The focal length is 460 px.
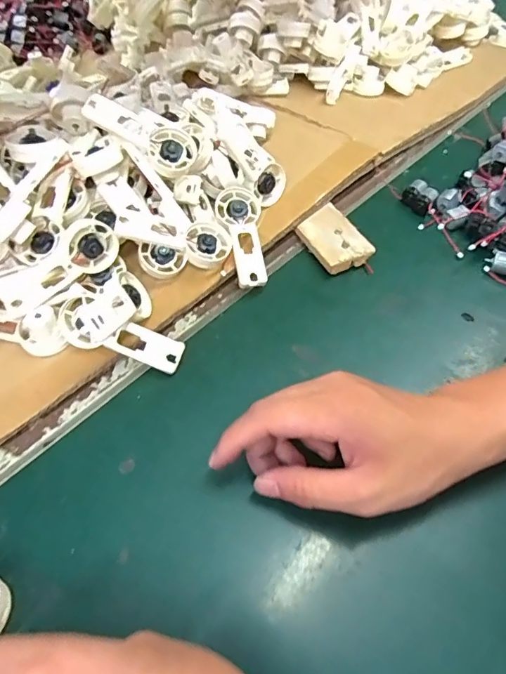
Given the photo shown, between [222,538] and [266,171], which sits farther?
[266,171]

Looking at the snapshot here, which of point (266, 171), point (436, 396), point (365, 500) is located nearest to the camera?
point (365, 500)

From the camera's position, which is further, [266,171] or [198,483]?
[266,171]

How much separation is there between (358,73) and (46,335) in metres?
0.497

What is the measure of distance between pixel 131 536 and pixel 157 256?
215 mm

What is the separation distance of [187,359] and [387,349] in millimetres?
160

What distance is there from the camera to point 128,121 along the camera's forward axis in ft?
1.234

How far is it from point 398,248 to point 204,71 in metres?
0.315

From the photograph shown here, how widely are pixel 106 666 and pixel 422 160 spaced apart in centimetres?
53.5

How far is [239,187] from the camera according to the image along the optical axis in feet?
1.362

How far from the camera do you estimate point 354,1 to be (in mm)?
576

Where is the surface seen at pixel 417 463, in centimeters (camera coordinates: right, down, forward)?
(9.2, 7.1, 25.9)

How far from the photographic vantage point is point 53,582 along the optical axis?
263 millimetres

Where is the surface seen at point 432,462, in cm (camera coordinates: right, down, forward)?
(10.0, 7.0, 25.9)

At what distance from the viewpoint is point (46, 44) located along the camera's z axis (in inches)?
25.17

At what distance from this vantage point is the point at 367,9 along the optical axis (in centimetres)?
57.6

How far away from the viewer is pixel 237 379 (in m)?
0.347

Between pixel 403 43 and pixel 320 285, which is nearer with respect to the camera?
pixel 320 285

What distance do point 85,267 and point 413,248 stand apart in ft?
0.974

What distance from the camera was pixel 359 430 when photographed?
0.848 ft

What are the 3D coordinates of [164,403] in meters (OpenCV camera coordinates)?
(-0.064, 0.048, 0.337)

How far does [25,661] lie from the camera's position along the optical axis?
0.187m

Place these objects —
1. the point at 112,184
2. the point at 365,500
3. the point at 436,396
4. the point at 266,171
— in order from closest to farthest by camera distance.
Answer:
the point at 365,500 → the point at 436,396 → the point at 112,184 → the point at 266,171
